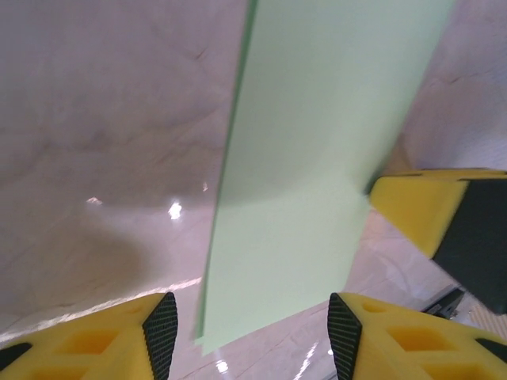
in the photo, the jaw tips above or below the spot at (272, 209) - Below
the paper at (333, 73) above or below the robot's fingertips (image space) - Above
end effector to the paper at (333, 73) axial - 1.9 inches
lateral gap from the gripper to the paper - Right: 1.1 inches
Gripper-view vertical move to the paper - Up
